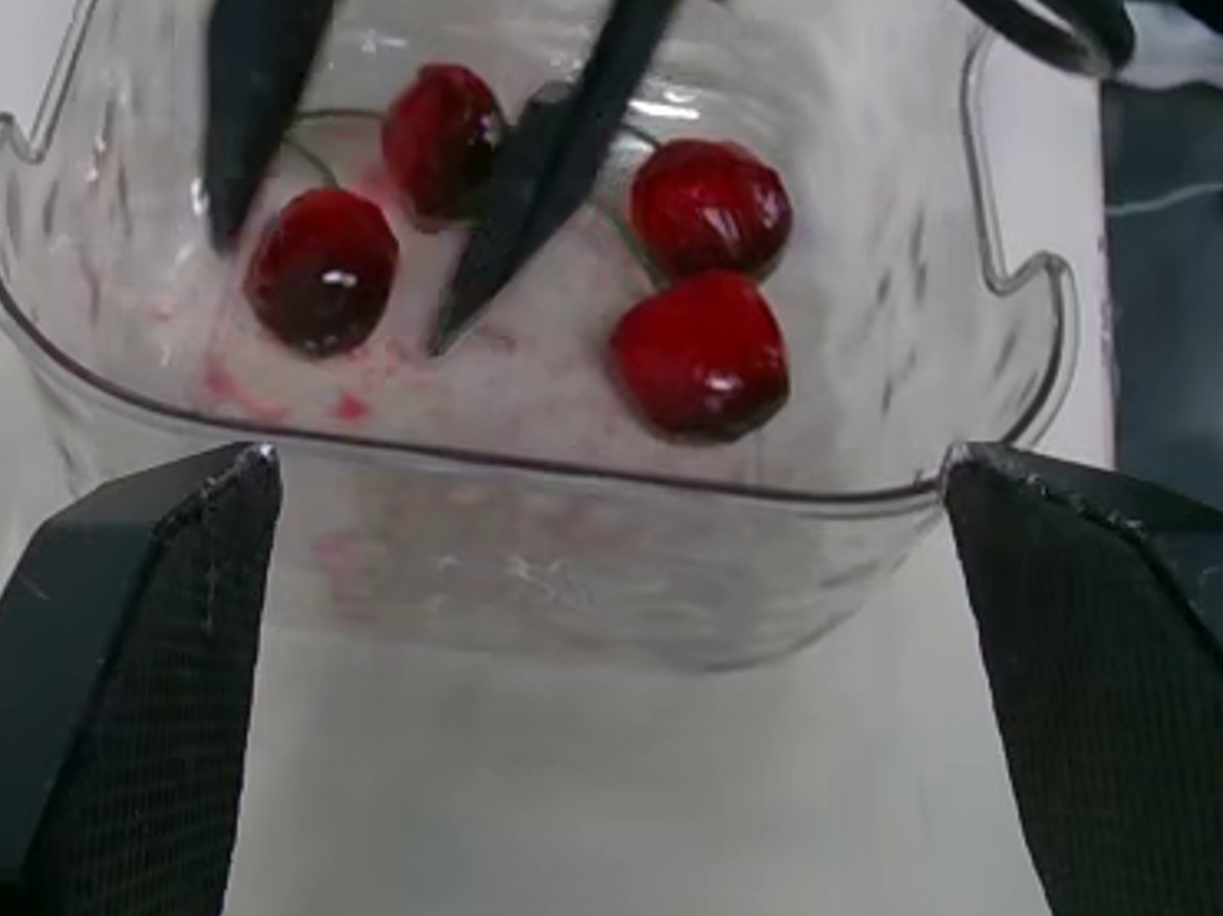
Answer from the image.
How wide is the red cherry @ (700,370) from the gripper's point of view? My estimate is 2.9 centimetres.
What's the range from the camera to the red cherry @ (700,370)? Around 23.1 centimetres.
